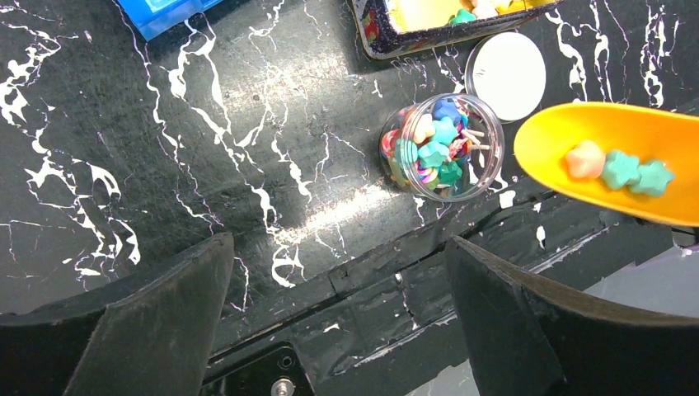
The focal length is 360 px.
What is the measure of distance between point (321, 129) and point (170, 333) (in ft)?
0.743

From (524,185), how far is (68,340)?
394 millimetres

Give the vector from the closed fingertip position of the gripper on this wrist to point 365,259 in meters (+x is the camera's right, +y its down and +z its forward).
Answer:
(0.023, 0.036, 0.179)

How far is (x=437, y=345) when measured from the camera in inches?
13.80

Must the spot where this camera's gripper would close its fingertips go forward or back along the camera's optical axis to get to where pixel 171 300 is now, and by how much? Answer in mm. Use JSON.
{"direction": "back", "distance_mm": 52}

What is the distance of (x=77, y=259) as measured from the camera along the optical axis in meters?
0.259

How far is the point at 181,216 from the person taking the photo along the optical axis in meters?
0.276

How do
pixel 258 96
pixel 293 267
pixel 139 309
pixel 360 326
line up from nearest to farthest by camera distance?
pixel 139 309, pixel 258 96, pixel 293 267, pixel 360 326

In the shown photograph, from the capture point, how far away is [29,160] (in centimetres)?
24.5

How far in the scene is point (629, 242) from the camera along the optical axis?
16.21 inches

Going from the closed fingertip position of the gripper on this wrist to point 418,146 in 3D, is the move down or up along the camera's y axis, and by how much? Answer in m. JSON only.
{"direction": "up", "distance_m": 0.060}

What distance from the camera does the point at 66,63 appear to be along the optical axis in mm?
245

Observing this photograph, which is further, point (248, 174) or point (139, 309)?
point (248, 174)

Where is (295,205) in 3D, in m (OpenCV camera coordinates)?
(-0.040, 0.003, 0.300)

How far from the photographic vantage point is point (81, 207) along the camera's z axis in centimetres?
25.6

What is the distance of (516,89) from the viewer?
337 millimetres

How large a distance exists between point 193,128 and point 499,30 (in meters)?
0.287

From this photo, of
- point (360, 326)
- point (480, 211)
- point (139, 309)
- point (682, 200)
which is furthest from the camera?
point (480, 211)

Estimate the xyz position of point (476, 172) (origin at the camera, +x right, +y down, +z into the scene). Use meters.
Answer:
(0.128, -0.028, 0.343)

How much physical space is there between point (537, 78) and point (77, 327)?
39.3cm

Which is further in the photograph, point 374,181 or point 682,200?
point 374,181

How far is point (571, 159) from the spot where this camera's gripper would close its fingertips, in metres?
0.158

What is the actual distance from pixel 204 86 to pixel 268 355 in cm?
22.7

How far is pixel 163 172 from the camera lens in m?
0.269

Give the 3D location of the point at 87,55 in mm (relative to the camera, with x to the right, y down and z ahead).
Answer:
(-180, -103, 248)

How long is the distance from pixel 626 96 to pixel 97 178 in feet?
1.707

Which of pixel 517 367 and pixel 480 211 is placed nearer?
pixel 517 367
